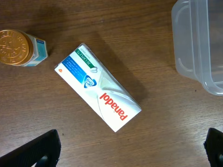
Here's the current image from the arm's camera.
Q: How about the white cardboard Panadol box @ 99,88, does it exceed 30 millimetres across? Return a boolean.
A: true
Q: Give me a length estimate for the white cardboard Panadol box @ 99,88. Report lengths in millimetres. Answer in a sentence.
A: The longest measurement of the white cardboard Panadol box @ 99,88 is around 119 millimetres.
Q: Distance of the white cardboard Panadol box @ 99,88 from the lens, in millimetres? Answer in a sentence.
A: The image puts the white cardboard Panadol box @ 99,88 at a depth of 202 millimetres.
Q: Straight-line distance, the white cardboard Panadol box @ 99,88 to the small gold-lidded jar @ 13,47, in millimetres? Answer in a sentence.
A: The distance from the white cardboard Panadol box @ 99,88 to the small gold-lidded jar @ 13,47 is 104 millimetres.
